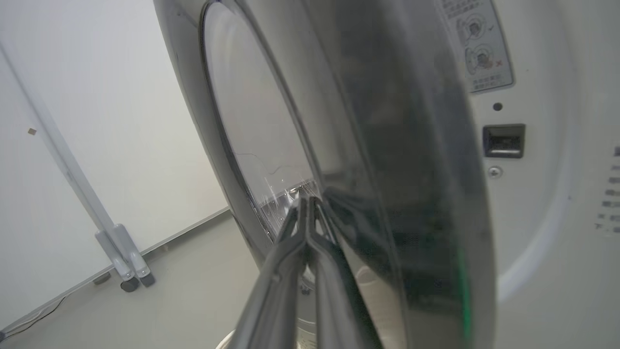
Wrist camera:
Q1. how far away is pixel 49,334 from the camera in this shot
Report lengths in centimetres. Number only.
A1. 71.4

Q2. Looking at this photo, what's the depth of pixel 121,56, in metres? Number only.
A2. 0.872

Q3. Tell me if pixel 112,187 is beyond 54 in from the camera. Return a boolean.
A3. false

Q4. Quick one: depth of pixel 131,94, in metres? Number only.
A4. 0.911

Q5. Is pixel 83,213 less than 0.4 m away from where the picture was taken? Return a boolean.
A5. false

